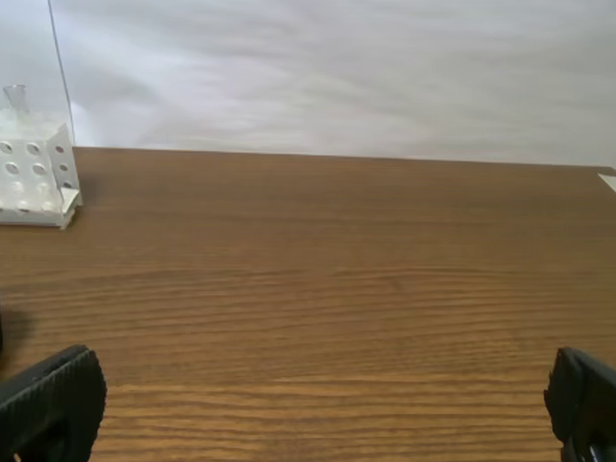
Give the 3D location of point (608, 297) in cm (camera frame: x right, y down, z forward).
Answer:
(28.3, 6.2, 42.2)

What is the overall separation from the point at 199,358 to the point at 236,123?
35.8cm

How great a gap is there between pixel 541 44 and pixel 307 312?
475 mm

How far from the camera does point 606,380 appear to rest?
0.258 ft

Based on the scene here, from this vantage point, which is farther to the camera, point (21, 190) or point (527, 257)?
point (527, 257)

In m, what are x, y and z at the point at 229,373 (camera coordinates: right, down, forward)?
(-0.053, 0.097, 0.314)

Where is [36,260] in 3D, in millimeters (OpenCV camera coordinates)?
(-232, 25, 402)

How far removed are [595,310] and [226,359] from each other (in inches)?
12.81

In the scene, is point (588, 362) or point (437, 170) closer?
point (588, 362)

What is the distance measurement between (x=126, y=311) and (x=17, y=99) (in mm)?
296

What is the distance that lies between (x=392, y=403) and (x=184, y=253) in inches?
9.00

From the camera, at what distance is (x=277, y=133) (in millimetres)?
614

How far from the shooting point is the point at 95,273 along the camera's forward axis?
1.291ft

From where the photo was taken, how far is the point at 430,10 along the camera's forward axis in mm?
545

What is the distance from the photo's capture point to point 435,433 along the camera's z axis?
0.940 ft

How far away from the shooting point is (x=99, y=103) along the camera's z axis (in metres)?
0.570

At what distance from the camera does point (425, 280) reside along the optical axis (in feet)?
1.387

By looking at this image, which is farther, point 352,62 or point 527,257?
point 352,62

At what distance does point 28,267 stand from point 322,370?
0.261 m

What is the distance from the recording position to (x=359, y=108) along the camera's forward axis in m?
0.606

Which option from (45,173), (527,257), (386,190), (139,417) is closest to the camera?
(139,417)

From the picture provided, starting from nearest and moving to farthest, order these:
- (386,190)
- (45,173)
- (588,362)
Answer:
(588,362) → (45,173) → (386,190)

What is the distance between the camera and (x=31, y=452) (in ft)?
0.268
